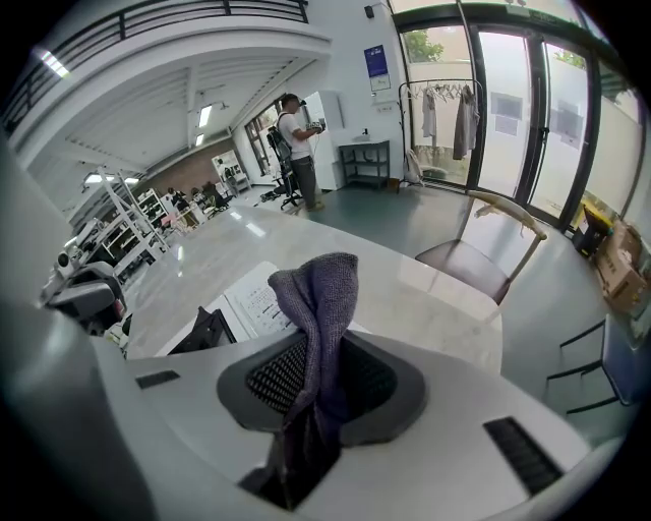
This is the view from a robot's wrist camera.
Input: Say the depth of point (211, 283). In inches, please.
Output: 13.0
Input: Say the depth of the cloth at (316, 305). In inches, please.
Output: 3.5
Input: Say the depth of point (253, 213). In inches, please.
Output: 24.6
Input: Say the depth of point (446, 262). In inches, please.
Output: 22.9
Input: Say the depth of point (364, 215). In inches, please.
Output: 72.0
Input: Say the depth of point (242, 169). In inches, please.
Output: 208.3
